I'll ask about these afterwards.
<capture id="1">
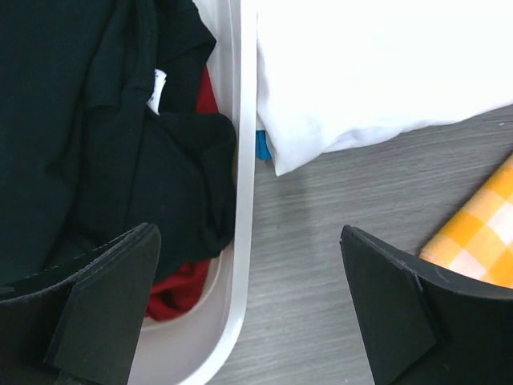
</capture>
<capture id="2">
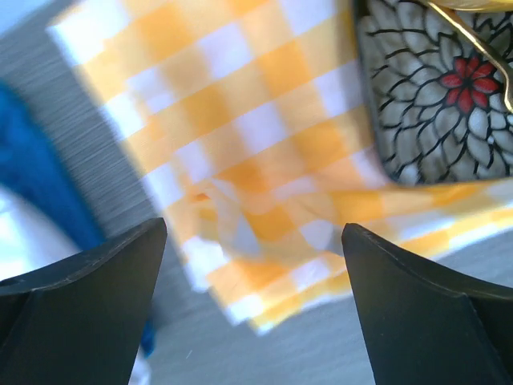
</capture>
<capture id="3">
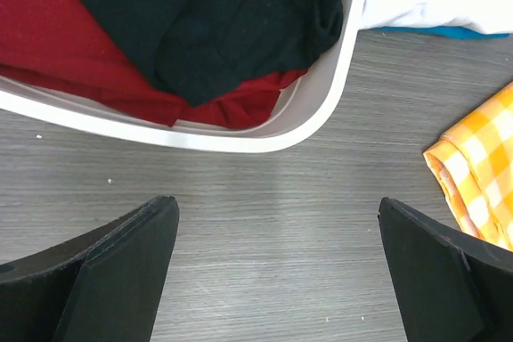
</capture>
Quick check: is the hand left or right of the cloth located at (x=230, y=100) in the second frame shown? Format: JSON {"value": "right"}
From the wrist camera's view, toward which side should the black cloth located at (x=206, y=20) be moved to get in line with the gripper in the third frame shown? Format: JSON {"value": "right"}
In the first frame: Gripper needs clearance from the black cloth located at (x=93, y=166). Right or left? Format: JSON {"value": "right"}
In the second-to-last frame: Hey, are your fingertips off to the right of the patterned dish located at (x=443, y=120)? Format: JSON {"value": false}
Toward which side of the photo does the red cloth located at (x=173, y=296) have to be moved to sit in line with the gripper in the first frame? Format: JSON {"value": "right"}
